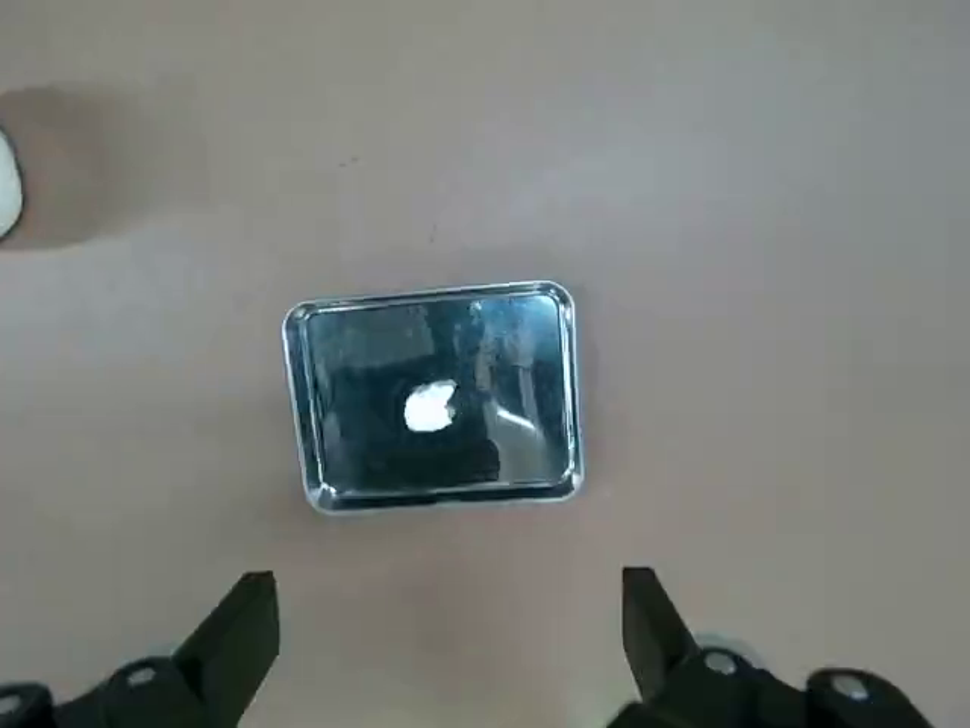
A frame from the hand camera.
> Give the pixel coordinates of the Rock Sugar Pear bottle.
I can't find the Rock Sugar Pear bottle in this picture.
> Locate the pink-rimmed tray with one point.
I can't spot any pink-rimmed tray.
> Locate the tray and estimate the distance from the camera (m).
(434,395), 0.55 m
